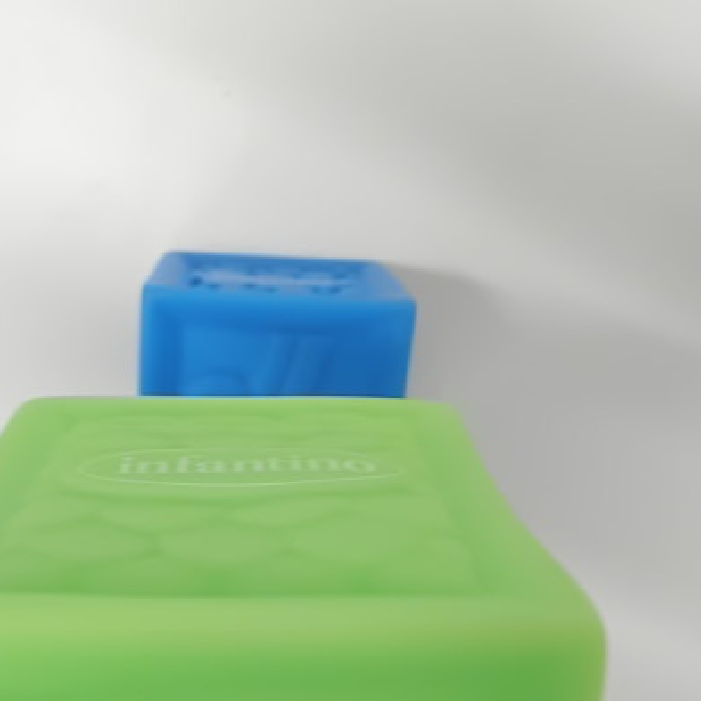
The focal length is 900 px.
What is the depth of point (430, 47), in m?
0.207
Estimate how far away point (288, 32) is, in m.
0.207
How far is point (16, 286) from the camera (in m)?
0.223
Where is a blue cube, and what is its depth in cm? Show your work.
Pixel: (234, 323)
Opposite edges: (143, 323), (412, 323)
Span in pixels = 412 - 143 = 269 px
Actual span ≈ 5.2 cm
Depth = focal length * actual span / span in pixels = 900 * 5.2 / 269 = 17.4 cm
